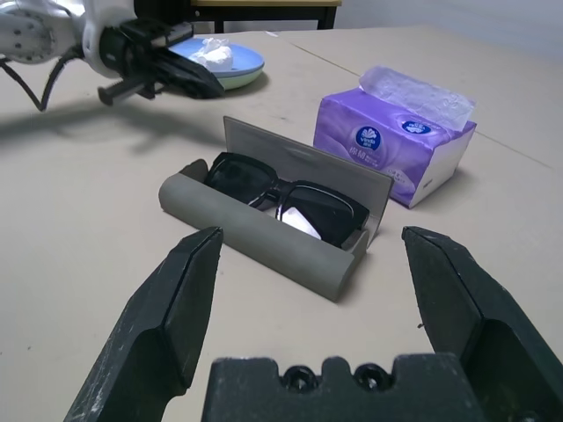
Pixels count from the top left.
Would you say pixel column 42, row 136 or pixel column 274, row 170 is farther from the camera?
It would be pixel column 42, row 136.
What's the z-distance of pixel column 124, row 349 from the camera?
I'd estimate 7.0 cm.
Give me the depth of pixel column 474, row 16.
Somewhere near 107.8 cm.
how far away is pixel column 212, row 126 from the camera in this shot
That's 39.5 cm.
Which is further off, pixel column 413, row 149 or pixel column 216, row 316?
Pixel column 413, row 149 is the more distant one.
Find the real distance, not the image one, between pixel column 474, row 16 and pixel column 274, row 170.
It comes to 117.1 cm.
